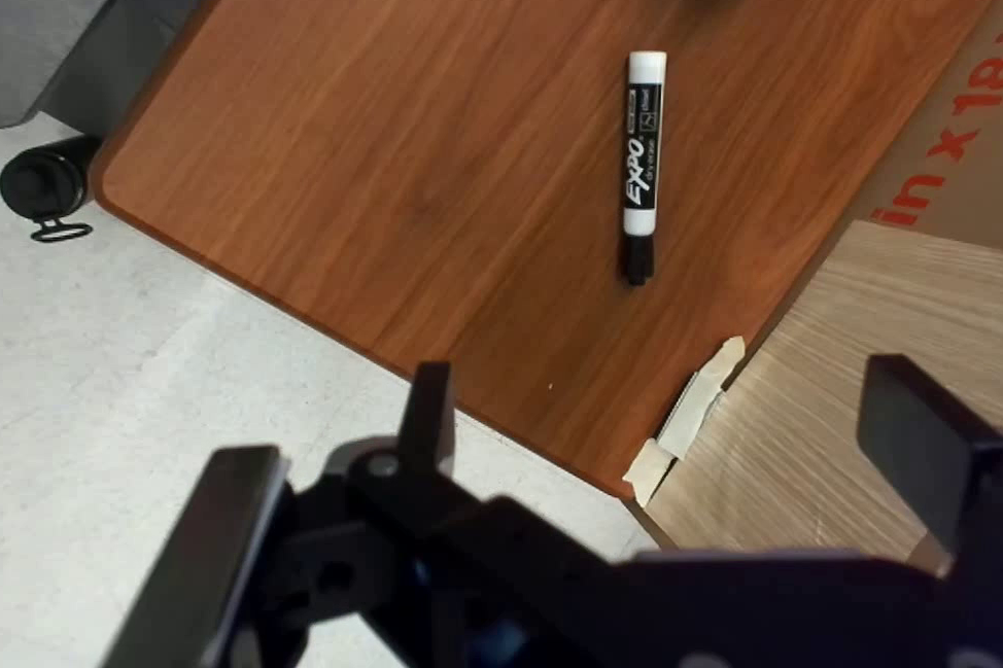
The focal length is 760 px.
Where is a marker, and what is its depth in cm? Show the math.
Pixel: (647, 67)
Opposite edges: (635, 285), (647, 52)
Size in the image = √((647 − 635)² + (285 − 52)²) = 233 px
Real size ≈ 11.9 cm
Distance = focal length × real size / size in the image = 760 × 11.9 / 233 = 38.8 cm
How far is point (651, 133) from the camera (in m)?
0.385
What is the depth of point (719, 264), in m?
0.426
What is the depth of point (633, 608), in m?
0.076
